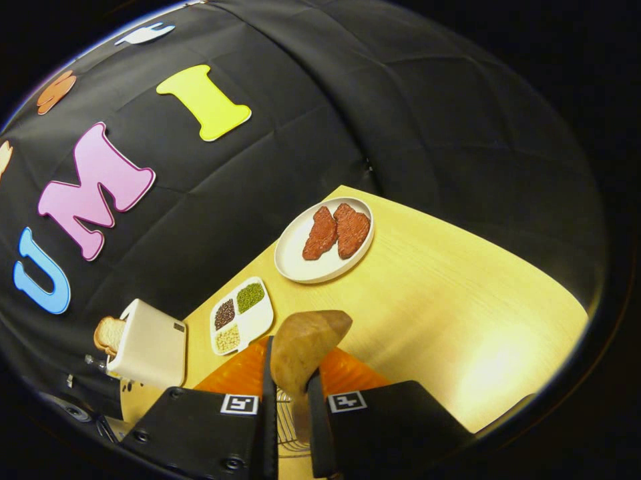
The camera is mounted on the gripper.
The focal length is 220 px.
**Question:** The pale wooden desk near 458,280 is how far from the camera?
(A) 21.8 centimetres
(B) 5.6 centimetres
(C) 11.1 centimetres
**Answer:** (A)

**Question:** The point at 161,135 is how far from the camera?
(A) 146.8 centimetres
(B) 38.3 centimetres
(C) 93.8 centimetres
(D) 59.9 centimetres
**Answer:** (B)

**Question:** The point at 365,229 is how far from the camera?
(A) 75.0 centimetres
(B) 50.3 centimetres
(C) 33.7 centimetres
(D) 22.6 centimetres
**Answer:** (C)

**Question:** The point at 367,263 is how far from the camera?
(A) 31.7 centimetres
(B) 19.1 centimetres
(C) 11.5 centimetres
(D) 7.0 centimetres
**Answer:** (A)

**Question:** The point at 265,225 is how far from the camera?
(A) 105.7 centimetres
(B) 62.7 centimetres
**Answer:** (B)

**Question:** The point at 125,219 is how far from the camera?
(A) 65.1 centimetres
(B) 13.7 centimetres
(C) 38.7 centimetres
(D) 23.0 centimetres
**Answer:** (C)

